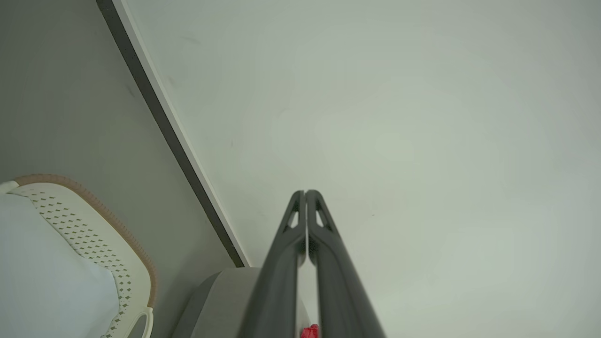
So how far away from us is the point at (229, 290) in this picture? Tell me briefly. That's 25.8in.
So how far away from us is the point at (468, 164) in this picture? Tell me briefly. That's 25.8in.
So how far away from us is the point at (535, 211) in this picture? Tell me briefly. That's 28.3in.
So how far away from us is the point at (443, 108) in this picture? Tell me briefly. That's 22.8in.
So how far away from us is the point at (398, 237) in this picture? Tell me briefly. That's 32.8in.
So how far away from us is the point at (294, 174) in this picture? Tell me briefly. That's 28.5in.
